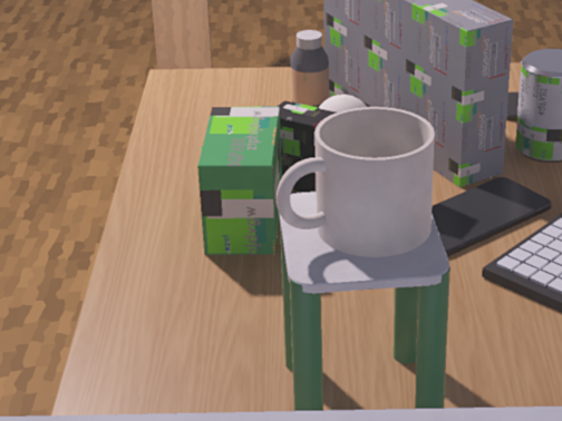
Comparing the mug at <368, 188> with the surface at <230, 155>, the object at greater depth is the surface at <230, 155>.
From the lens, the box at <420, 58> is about 1.28 m away.
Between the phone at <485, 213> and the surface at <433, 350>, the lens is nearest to the surface at <433, 350>.
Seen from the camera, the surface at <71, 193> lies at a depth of 2.70 m.
